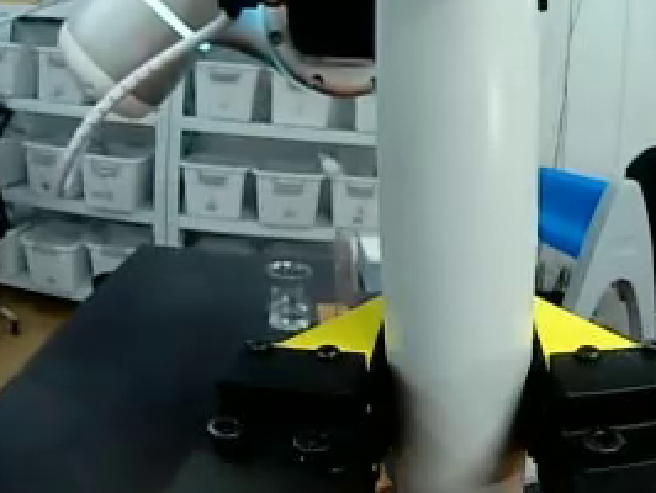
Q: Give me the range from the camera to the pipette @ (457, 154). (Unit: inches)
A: 2.7 inches
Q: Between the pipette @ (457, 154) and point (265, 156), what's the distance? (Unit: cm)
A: 252.9 centimetres
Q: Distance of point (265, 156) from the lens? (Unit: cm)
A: 254.1 centimetres
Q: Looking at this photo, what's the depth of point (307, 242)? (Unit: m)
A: 2.544 metres
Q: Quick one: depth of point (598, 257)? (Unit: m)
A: 0.355 metres
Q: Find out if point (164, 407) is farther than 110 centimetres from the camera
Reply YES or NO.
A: NO
